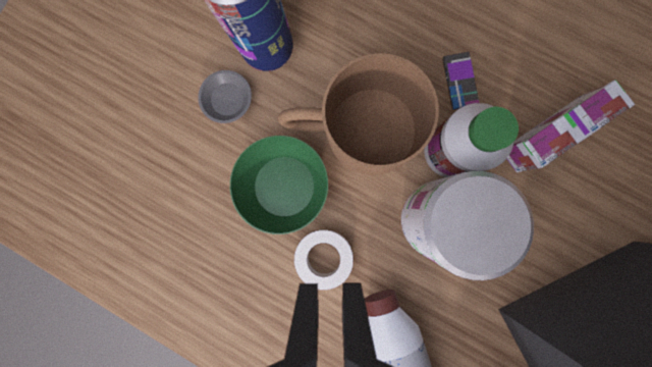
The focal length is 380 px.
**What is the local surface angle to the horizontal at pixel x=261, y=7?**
approximately 90°

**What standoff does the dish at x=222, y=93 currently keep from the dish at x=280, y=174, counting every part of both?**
approximately 4.1 cm

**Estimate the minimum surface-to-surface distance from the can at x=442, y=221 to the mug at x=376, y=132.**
approximately 2.6 cm

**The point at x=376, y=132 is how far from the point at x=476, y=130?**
approximately 12.3 cm

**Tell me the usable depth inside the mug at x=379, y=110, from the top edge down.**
approximately 8.1 cm

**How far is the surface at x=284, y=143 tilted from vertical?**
approximately 22°

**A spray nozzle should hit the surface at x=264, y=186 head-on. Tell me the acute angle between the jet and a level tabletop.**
approximately 90°

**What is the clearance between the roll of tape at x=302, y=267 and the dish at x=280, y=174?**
approximately 1.3 cm

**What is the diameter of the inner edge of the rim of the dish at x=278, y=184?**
approximately 8.6 cm

